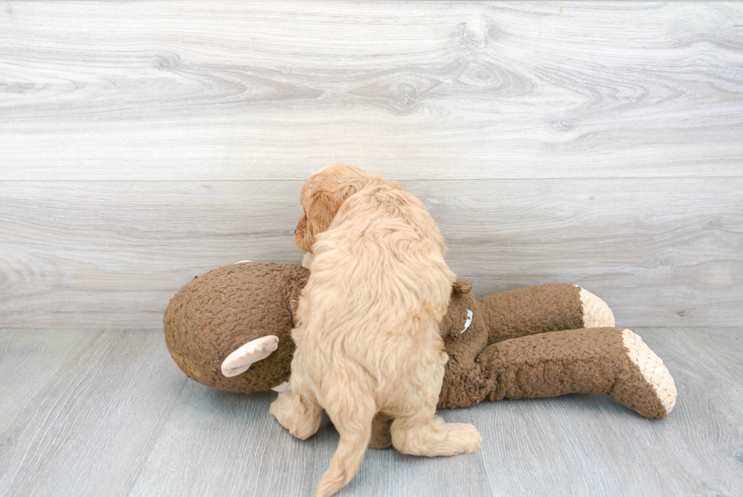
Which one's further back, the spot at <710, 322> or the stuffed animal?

the spot at <710, 322>

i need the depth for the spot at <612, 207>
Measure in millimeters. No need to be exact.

951 mm

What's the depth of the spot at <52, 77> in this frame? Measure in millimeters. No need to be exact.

892 mm

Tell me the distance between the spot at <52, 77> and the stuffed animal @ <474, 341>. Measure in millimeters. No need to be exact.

647 mm

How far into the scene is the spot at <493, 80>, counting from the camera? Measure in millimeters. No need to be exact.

893 mm

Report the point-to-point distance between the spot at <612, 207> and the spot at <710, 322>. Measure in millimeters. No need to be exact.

253 mm

